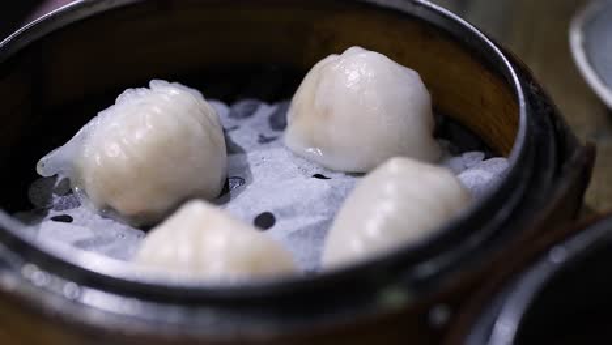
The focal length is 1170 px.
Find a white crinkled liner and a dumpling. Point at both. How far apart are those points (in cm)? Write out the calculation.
White crinkled liner: pixel (246, 194), depth: about 32.3 cm
Dumpling: pixel (145, 153), depth: about 30.7 cm
Gap across the image: about 2.8 cm
Depth gap = 32.3 - 30.7 = 1.6 cm
Distance = sqrt(gap across the image^2 + depth gap^2) = sqrt(2.8^2 + 1.6^2) = 3.2 cm
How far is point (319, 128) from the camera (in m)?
0.330
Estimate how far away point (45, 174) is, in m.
0.326
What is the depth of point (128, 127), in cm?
31.2
